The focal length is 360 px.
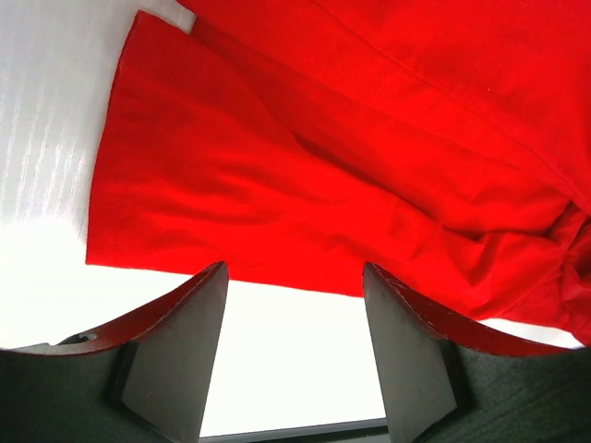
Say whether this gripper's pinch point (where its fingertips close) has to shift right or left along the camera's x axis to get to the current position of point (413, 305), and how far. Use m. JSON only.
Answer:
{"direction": "right", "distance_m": 0.032}

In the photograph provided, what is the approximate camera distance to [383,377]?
115 mm

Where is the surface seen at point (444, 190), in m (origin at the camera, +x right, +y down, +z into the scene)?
(0.095, -0.024, 0.236)

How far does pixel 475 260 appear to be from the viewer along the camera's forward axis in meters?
0.268

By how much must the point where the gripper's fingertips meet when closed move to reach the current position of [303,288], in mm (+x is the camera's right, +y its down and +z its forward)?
(5, 24, 95)

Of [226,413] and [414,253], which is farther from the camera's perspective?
[226,413]

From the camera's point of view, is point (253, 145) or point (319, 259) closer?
point (253, 145)

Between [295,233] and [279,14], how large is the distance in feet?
0.370

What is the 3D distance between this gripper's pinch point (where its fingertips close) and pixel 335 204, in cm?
6.9

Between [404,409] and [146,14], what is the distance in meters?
0.152

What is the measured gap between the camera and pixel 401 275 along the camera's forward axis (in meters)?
0.252

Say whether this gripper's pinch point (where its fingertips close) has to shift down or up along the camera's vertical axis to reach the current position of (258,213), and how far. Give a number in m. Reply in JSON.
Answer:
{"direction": "up", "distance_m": 0.024}

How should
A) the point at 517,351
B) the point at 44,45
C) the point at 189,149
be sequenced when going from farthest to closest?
the point at 189,149
the point at 44,45
the point at 517,351

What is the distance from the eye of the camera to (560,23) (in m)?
0.186

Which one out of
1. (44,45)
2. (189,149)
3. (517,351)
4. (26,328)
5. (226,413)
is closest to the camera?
(517,351)

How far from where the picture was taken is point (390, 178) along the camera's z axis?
0.215m

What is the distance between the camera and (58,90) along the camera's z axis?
136mm

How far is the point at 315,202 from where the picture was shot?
20.2 centimetres

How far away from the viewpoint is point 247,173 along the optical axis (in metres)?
0.179

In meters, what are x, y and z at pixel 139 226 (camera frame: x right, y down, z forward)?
(-0.076, 0.000, 0.173)

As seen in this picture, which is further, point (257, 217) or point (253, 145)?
point (257, 217)

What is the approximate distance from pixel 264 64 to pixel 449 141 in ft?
0.398

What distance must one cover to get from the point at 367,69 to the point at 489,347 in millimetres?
143

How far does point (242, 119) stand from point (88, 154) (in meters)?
0.067

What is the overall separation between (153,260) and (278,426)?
263 mm

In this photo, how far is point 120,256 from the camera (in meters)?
0.176

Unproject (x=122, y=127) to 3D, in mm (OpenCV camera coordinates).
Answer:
(-72, -41, 147)
